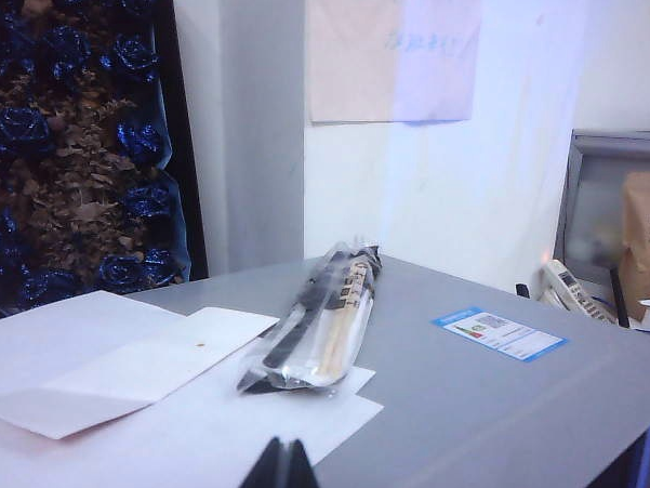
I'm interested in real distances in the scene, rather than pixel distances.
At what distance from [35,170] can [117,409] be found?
1.120 feet

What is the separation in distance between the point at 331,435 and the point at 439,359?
0.09 meters

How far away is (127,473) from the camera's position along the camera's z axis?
6.57 inches

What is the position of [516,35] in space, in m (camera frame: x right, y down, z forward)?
(0.285, -0.310, 0.733)

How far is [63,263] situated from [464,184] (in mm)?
543

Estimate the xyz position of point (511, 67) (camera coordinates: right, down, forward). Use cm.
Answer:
(28.1, -26.6, 74.4)

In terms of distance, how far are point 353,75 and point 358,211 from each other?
0.526 ft

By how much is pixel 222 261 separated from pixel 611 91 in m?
1.07

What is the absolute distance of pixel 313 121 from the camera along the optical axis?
0.54m

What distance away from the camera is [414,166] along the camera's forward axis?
660 millimetres

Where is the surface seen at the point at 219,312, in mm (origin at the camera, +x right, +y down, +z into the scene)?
(-64, 41, 299)

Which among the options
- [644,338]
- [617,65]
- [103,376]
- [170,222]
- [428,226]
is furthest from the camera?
[617,65]

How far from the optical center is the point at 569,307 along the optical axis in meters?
0.90

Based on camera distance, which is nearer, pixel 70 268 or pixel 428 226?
pixel 70 268

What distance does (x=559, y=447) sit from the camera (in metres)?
0.19

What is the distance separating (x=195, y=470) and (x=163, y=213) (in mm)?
378

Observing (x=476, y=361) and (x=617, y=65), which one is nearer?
(x=476, y=361)

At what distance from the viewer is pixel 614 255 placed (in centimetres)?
99.9

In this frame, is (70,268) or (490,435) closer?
(490,435)

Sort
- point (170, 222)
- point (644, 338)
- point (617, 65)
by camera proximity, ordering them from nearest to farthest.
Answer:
1. point (644, 338)
2. point (170, 222)
3. point (617, 65)

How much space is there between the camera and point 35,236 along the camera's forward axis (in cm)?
44.6

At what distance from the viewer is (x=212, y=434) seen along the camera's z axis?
0.618ft

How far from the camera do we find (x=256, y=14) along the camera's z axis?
1.870 feet
